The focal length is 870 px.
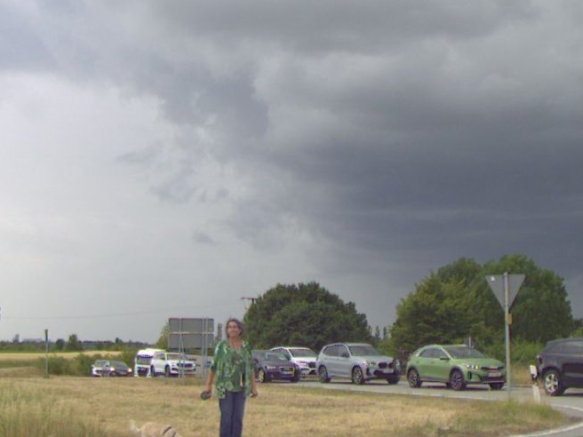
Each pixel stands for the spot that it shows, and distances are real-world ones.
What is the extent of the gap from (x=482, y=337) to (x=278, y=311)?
72.2 ft

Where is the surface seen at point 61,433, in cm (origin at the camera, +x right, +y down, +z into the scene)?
(-308, 276, 1137)

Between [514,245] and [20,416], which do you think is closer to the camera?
[20,416]

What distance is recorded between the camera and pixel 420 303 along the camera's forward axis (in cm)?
5554

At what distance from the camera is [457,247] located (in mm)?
68368

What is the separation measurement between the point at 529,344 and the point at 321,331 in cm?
2133

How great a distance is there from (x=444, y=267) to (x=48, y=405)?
57.5 meters

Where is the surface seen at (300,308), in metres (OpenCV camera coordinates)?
(0.71, 7.18, 71.67)

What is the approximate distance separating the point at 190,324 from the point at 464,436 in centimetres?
2774

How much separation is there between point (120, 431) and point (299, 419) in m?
2.94

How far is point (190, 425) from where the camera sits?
43.8 feet

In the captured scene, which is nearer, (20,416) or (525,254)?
(20,416)

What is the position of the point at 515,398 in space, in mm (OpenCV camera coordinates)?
(4421, 3435, 17197)

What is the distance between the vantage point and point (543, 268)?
5982 cm

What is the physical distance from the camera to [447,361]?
29809mm

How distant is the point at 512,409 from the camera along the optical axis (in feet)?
49.7

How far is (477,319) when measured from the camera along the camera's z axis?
180 ft

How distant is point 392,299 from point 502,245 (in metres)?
10.3

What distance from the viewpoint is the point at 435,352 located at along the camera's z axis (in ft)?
100

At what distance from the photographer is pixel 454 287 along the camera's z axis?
2259 inches
